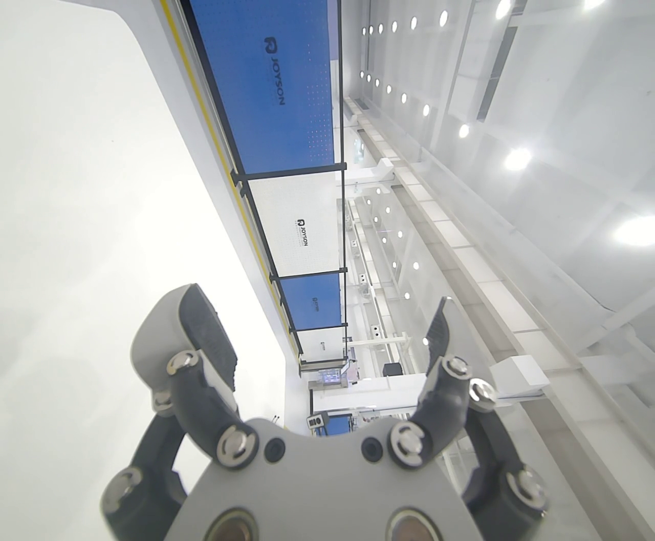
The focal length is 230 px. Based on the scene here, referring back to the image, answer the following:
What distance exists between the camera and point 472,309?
393.3 centimetres

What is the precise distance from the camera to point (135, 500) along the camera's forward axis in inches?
2.41

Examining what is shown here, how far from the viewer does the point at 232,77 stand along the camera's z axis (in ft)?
4.58

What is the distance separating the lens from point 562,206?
9.358 feet

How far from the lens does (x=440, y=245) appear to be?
4708mm

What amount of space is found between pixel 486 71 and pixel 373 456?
522.3 centimetres

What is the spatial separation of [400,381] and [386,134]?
6073 millimetres

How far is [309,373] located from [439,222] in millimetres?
3829

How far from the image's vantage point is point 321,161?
167.0cm

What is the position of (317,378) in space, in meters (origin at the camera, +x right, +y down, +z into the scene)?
(-0.040, 1.844, 4.028)

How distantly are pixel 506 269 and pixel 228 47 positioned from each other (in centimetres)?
444.9

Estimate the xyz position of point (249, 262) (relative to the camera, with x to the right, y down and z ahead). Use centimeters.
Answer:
(-64.3, -10.6, 208.7)

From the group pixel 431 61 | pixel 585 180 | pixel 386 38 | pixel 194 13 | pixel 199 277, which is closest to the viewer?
pixel 199 277

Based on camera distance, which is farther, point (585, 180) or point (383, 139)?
point (383, 139)

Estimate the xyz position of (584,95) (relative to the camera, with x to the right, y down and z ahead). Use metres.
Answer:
(2.865, -1.934, 2.462)

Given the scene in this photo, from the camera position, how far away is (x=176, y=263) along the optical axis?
316 millimetres

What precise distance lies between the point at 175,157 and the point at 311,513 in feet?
1.37

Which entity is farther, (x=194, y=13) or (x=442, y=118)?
(x=442, y=118)

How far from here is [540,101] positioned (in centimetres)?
286.6

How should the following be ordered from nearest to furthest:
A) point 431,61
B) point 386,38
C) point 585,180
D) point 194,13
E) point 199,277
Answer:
point 199,277
point 194,13
point 585,180
point 431,61
point 386,38

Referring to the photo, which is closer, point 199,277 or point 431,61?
point 199,277

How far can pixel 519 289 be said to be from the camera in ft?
11.40

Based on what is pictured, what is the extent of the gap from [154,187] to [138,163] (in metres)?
0.03
